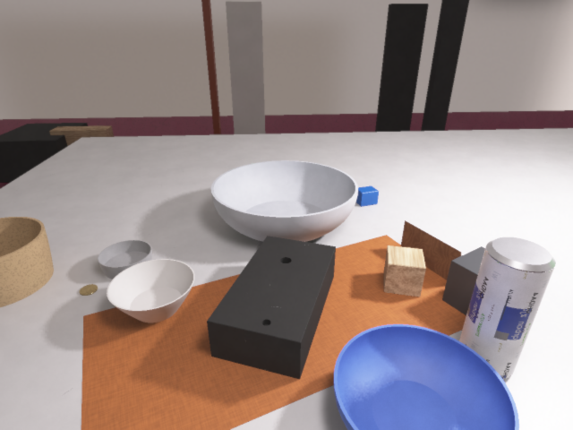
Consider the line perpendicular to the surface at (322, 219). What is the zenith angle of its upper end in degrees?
83
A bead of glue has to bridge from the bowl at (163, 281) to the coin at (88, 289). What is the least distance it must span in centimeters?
5.8
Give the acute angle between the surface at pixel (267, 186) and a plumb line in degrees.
39
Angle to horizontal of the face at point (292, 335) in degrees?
2
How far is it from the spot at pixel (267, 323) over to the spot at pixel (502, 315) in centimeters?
21.4
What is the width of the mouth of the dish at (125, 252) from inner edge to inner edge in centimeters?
6.8
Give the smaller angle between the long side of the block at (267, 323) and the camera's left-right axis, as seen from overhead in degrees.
73
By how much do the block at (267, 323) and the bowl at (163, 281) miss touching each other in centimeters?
4.9
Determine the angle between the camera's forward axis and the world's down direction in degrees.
63
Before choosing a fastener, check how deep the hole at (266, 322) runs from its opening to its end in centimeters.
0.6
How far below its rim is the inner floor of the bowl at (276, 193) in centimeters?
6.6
